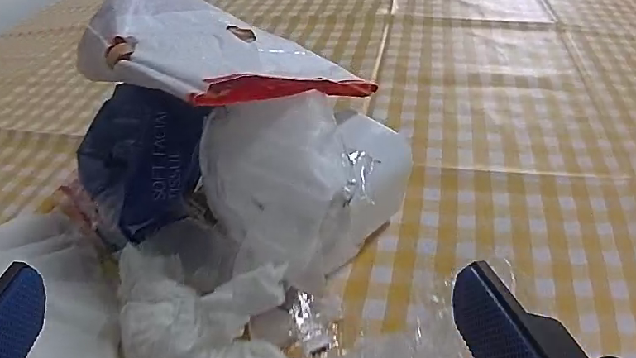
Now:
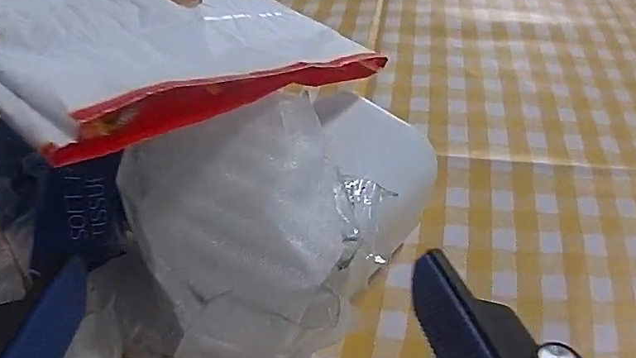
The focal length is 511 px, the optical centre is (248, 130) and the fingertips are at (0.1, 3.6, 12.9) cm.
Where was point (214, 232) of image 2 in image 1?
[267, 169]
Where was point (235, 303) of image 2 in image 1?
[280, 210]
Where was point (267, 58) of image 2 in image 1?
[300, 74]
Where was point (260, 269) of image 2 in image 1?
[296, 189]
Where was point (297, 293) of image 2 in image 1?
[319, 203]
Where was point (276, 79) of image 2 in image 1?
[307, 84]
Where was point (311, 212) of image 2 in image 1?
[327, 158]
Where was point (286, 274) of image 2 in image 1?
[312, 191]
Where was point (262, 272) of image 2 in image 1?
[297, 190]
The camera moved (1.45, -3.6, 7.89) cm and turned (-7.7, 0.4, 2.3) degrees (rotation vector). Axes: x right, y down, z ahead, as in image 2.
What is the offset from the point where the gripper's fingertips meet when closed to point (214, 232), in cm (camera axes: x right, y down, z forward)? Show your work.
Match in image 1: (267, 169)
Lens distortion: small
Without the rotation = (267, 169) rotated by (7.7, -0.4, -2.3) degrees = (264, 100)
Shift in y = 100 - 232 = -132 px
Pixels from centre = 100 - 130 = -30 px
Depth = (focal length × move down - pixels from centre × move ahead) / shift = (511 × (-3.6) - (-30) × 7.89) / (-132) = (-1839.6 - (-236.7)) / (-132) = -1602.9 / (-132) = 12.1 cm
Right of the camera = (x - centre x) × depth / focal length = (214 - 248) × 12.1 / 511 = -0.8 cm
Down from the camera = (y - centre y) × depth / focal length = (232 - 130) × 12.1 / 511 = 2.4 cm
Offset = (right, down, depth) - fingertips = (-0.8, 2.4, 12.1) - (0.1, 3.6, 12.9) = (-0.9, -1.2, -0.8) cm
Between the fingers? maybe
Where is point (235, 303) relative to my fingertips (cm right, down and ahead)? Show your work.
Match in image 1: (280, 210)
Lens distortion: small
Without the rotation = (280, 210) rotated by (7.7, -0.4, -2.3) degrees = (278, 139)
Shift in y = 139 - 303 = -164 px
Pixels from centre = 139 - 130 = 9 px
Depth = (focal length × move down - pixels from centre × move ahead) / shift = (511 × (-3.6) - 9 × 7.89) / (-164) = (-1839.6 - 71.01) / (-164) = -1910.61 / (-164) = 11.7 cm
Right of the camera ≈ -0.3 cm
Down from the camera ≈ 4.1 cm
Offset = (right, down, depth) - fingertips = (-0.3, 4.1, 11.7) - (0.1, 3.6, 12.9) = (-0.4, 0.5, -1.2) cm
Between the fingers? yes
